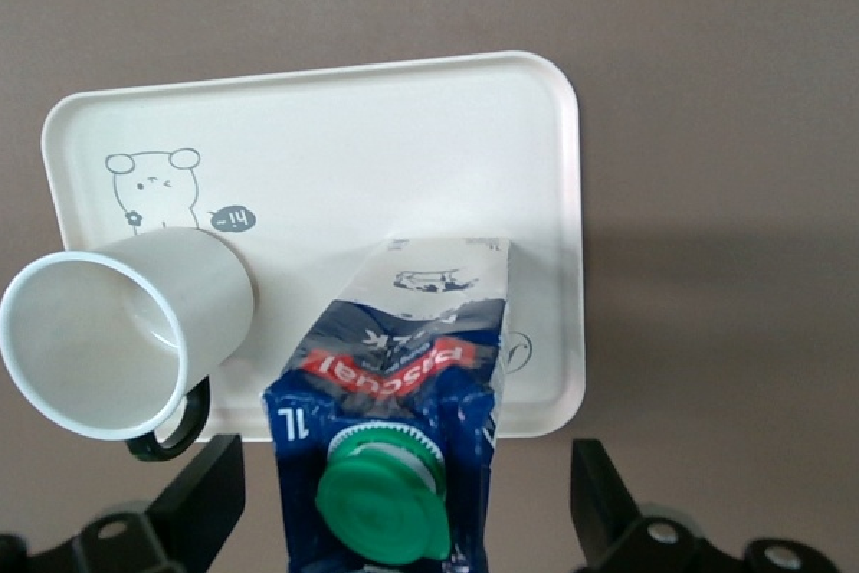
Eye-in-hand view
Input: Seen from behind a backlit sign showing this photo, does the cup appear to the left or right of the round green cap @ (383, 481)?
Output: right
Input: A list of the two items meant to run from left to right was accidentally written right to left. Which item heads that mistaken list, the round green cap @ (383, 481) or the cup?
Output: the round green cap
